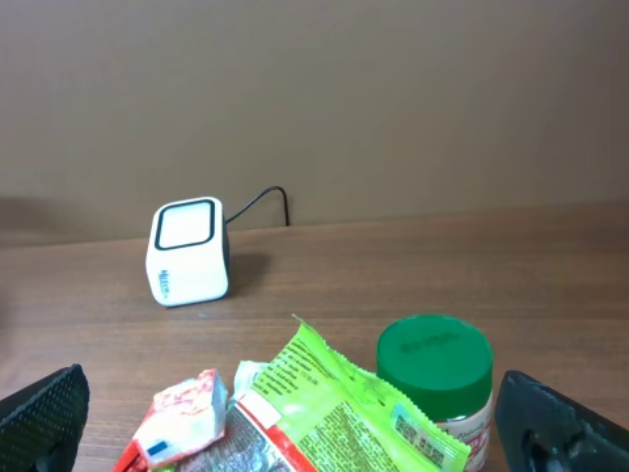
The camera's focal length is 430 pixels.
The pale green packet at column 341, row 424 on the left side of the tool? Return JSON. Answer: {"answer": false}
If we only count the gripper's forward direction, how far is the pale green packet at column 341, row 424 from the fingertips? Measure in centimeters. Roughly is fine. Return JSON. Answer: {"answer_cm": 9}
